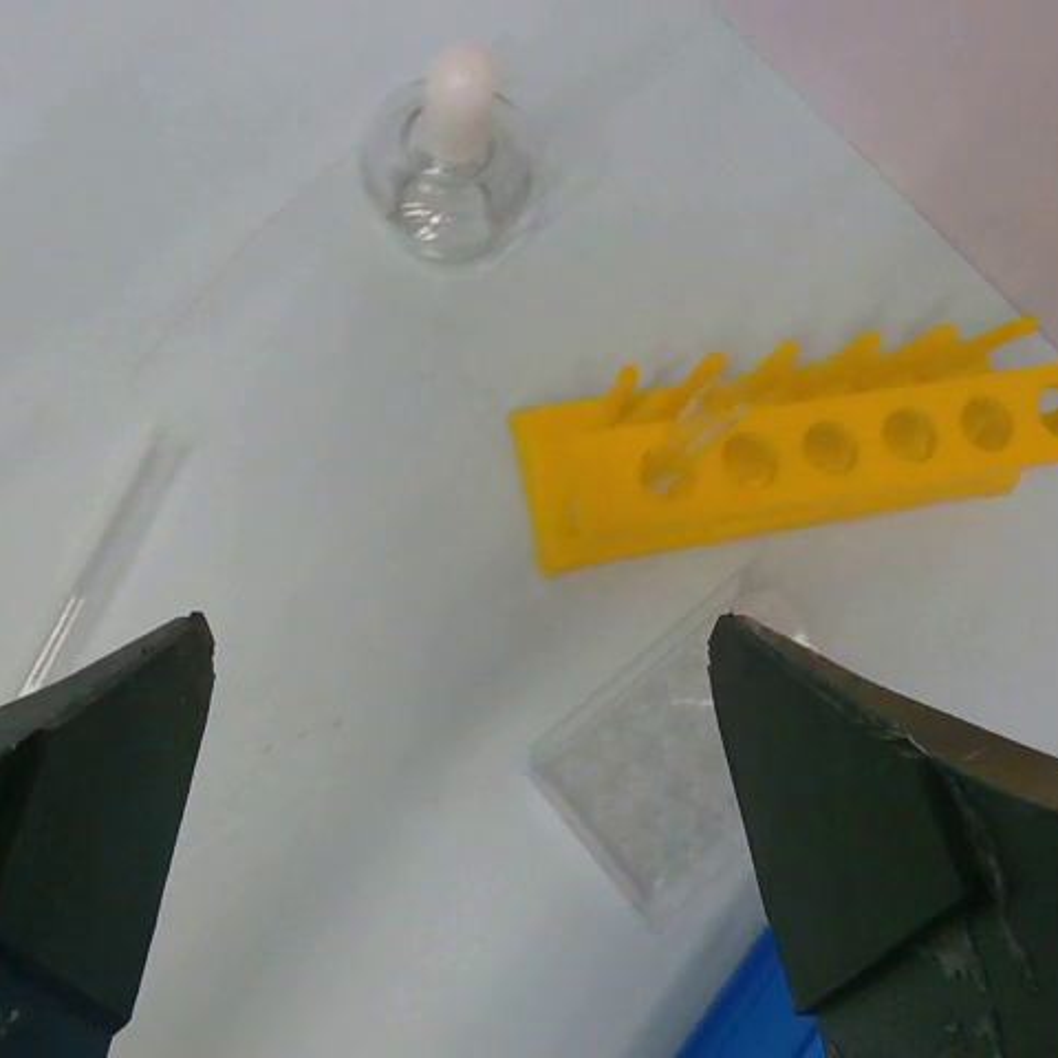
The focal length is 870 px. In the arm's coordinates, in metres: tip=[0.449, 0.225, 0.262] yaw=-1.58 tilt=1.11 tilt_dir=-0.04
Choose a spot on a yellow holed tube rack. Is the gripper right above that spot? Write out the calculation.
Yellow holed tube rack: at (635, 472)
Going straight down, the gripper lands at: (425, 689)
Gap right in the image ≈ 0.074 m
Gap up in the image ≈ 0.075 m
Image right, in the arm's axes = (cos(yaw), sin(yaw)) = (cos(-1.58), sin(-1.58)) = (-0.009, -1.000)
Image up, in the arm's axes = (-sin(yaw), cos(yaw)) = (1.000, -0.009)
Move = gap right · image right + gap up · image up = 0.074 · (-0.009, -1.000) + 0.075 · (1.000, -0.009) = (0.074, -0.075) m
Target = tip + move = (0.449, 0.225) + (0.074, -0.075) = (0.523, 0.150) m
Distance to move = √(0.074² + (-0.075)²) = 0.105 m
Lined up (within 0.02 m)? 0.105 ≥ 0.02, so no
